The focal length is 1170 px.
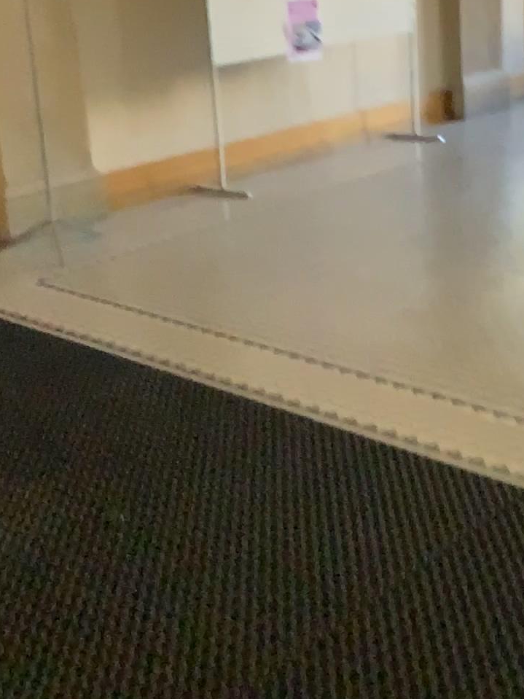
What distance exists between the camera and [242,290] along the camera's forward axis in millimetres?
4919

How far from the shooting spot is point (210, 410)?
3.81 metres

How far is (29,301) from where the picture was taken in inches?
198

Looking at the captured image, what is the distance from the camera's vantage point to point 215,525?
3078 mm

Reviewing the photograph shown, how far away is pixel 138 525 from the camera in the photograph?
3109 mm

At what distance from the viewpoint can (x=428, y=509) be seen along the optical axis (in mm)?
3082

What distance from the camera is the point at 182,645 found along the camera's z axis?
2625mm

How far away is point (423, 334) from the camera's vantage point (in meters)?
4.29

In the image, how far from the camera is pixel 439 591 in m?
2.73
